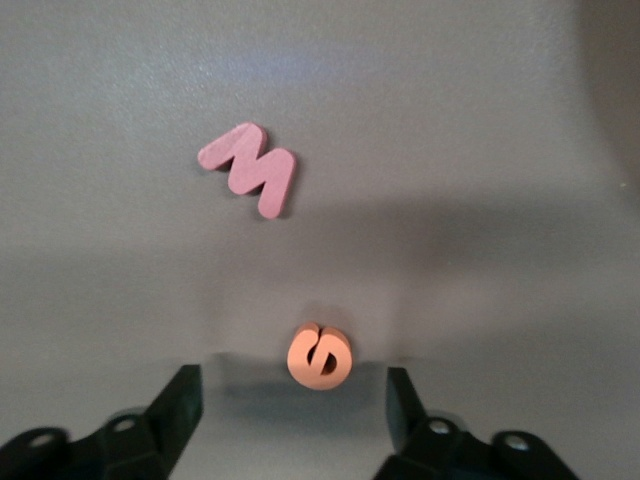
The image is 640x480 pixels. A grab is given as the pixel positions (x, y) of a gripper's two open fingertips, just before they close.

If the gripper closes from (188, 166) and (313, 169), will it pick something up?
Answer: Yes

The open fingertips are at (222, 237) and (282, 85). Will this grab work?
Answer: Yes

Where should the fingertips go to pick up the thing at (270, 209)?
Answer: [[221, 213], [293, 113]]

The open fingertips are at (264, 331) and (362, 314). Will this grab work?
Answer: No

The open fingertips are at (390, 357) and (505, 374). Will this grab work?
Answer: No

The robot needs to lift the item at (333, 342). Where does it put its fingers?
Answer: [[263, 345], [376, 363]]

